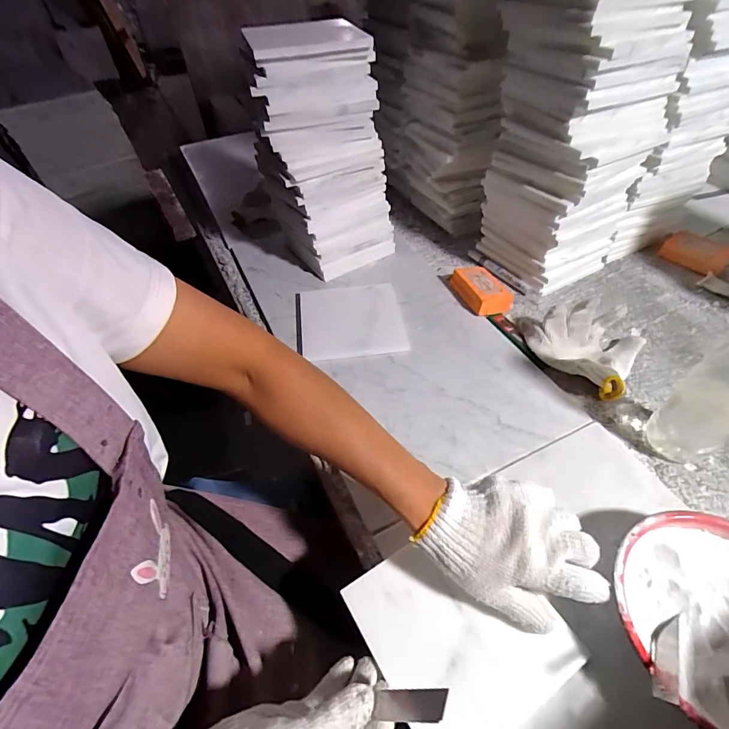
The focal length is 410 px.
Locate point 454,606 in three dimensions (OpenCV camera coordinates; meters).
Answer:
(0.080, 0.214, 0.364)

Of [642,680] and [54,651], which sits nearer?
[54,651]

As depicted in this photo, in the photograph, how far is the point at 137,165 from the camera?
5.854ft

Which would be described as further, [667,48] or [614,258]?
[614,258]

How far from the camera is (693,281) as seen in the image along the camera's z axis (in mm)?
689

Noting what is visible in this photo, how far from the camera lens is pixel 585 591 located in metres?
0.31

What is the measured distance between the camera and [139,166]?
1791 mm

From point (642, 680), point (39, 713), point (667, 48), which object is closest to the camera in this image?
point (39, 713)

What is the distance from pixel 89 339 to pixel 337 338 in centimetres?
38.4

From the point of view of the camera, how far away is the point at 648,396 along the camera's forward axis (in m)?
0.54

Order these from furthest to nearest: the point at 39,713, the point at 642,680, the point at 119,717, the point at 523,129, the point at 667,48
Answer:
the point at 523,129, the point at 667,48, the point at 642,680, the point at 119,717, the point at 39,713

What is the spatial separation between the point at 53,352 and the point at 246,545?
32.4cm

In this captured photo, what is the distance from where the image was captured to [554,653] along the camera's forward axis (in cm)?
33.9

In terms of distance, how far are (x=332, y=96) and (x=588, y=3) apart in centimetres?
28.8

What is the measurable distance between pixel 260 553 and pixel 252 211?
26.38 inches

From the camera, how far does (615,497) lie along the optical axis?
1.426ft

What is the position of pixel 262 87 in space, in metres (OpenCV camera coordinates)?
(-0.128, -0.349, 0.516)

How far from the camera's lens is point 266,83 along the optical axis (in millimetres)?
511

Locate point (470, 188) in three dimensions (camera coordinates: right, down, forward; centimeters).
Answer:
(19.6, -32.6, 76.1)

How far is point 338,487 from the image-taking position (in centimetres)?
47.1

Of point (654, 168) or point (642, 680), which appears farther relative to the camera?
point (654, 168)

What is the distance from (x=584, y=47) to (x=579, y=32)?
0.63 inches

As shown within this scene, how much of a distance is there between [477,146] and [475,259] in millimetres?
185
